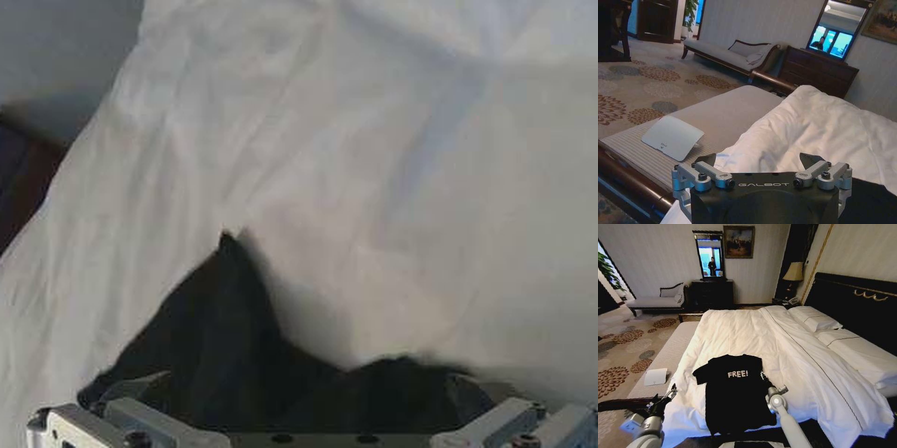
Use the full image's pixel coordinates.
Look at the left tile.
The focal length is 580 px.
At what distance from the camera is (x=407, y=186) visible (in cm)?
28.2

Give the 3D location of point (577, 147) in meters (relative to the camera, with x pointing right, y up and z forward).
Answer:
(0.102, 0.028, 0.216)

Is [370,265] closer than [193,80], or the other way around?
[370,265]

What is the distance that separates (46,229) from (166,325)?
30.83 inches

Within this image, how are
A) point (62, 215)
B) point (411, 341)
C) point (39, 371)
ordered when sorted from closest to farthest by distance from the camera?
point (411, 341), point (39, 371), point (62, 215)

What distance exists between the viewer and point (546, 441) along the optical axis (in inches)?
4.93

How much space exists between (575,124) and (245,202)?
0.241 meters

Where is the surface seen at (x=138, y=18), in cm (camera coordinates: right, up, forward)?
(-88.7, 113.2, 321.8)

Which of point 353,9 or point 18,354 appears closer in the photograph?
point 353,9

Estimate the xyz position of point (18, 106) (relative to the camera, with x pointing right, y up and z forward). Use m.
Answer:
(-1.509, 0.633, 3.090)

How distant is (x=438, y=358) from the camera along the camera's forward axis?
225mm

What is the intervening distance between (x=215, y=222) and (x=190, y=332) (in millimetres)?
100

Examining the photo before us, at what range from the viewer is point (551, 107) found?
0.235 m

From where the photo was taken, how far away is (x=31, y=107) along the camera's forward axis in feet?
10.233

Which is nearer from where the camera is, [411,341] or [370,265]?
[411,341]

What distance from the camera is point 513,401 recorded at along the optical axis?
0.152 metres

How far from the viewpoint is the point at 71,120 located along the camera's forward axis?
10.538 feet

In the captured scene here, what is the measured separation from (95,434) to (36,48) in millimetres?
3381

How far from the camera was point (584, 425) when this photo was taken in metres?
0.137

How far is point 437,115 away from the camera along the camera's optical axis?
28.8cm

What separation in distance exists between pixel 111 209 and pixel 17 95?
2.777 metres

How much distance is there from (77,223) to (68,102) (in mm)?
2610

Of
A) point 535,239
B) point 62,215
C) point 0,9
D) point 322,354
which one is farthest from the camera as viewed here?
point 0,9
